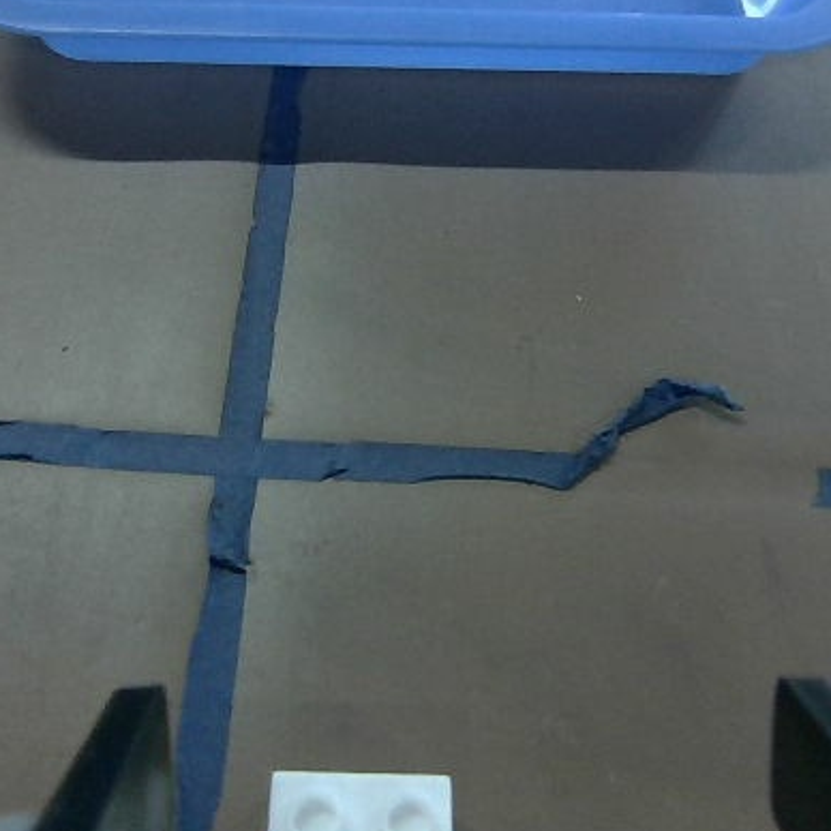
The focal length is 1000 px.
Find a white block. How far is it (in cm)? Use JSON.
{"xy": [328, 819], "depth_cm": 17.2}
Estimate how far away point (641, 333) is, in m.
0.254
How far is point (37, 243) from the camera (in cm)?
26.0
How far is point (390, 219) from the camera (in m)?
0.270
